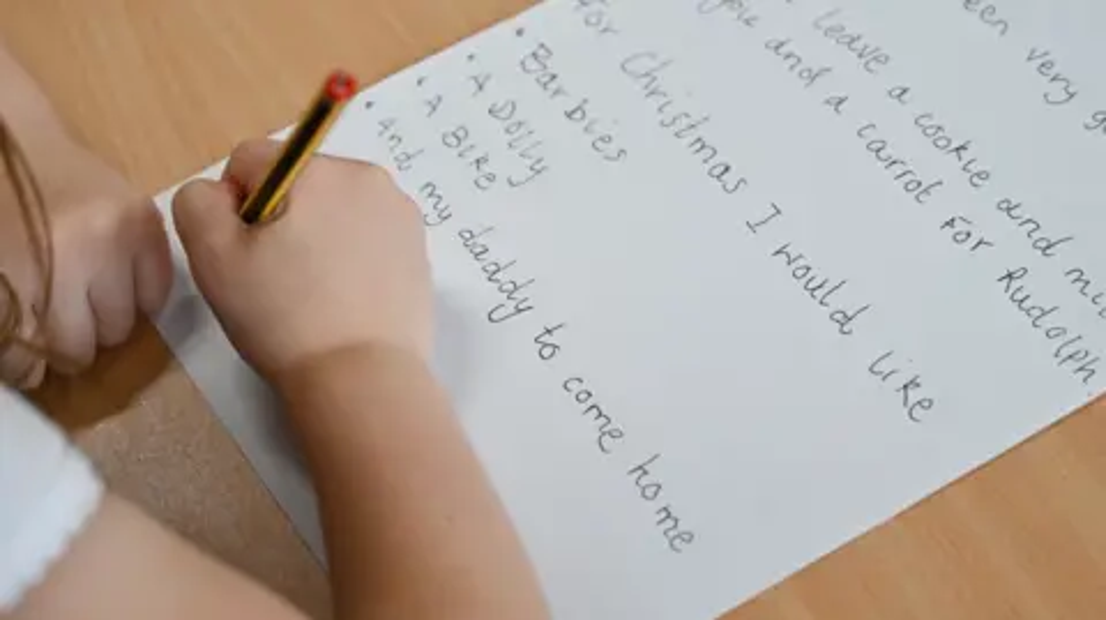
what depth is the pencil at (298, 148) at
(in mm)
roughly 638 mm
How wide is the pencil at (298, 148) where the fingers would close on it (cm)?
roughly 0.7 cm
